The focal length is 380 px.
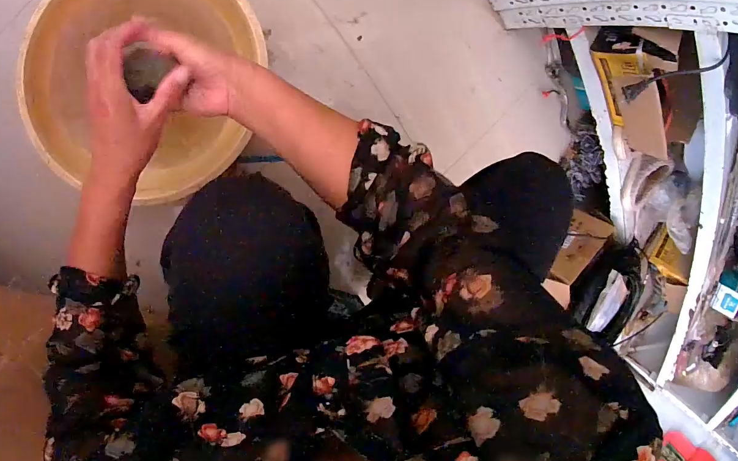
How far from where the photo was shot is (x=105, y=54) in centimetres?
23.3

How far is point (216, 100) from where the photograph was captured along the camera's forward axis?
0.322 m

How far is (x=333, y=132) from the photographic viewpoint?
33.0 cm

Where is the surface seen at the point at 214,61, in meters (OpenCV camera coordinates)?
(-0.137, -0.153, 0.297)

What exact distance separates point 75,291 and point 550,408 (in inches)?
15.10

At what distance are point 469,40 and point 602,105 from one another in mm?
339

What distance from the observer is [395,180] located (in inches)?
12.42

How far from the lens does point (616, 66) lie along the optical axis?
1.899 feet

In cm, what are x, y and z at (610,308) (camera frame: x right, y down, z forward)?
(68.2, 24.0, 87.8)

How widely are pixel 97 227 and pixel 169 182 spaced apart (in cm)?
23.8

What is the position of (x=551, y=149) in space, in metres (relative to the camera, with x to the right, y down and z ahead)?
(0.530, -0.202, 0.966)

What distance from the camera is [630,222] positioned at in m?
0.912

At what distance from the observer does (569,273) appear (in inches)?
34.66

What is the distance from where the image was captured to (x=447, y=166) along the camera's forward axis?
839 millimetres

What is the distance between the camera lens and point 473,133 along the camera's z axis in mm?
834
